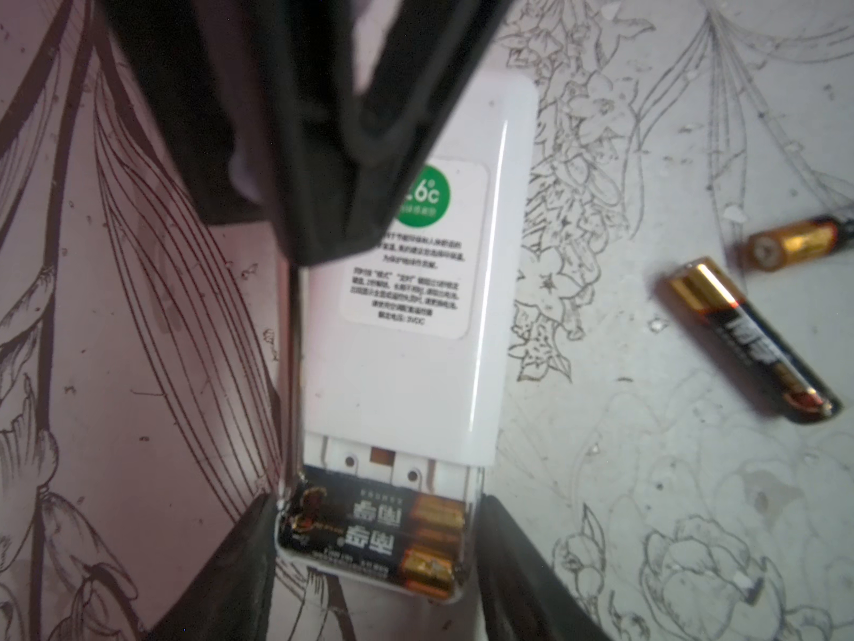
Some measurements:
From the camera's view, which side of the remote at (415, 361) should I push, right or left, to slide it away from the batteries at (753, 338)? Right.
In the camera's image, would moving the remote at (415, 361) straight to the left head it toward the batteries at (753, 338)? No.
